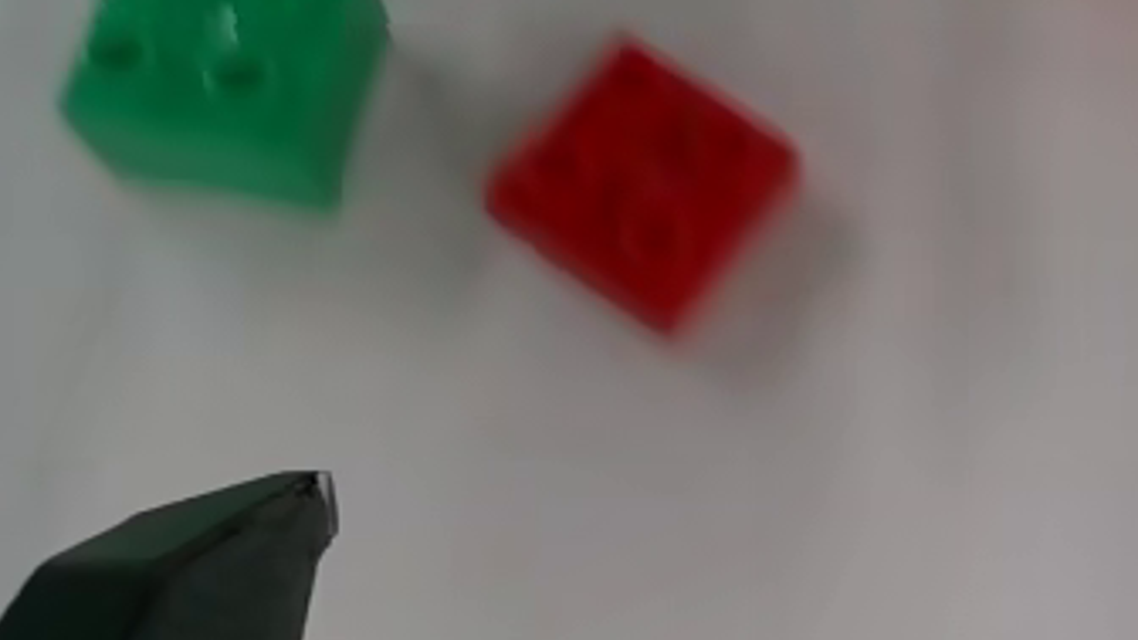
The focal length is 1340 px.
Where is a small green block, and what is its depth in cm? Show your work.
Pixel: (235, 45)
Opposite edges: (88, 33), (372, 83)
Size in pixels = √((372 - 88)² + (83 - 33)²) = 288 px
Real size ≈ 3.6 cm
Distance = focal length · real size / size in pixels = 1340 · 3.6 / 288 = 16.8 cm
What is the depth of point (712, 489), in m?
0.177
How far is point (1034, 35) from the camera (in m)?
0.198
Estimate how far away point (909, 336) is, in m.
0.184
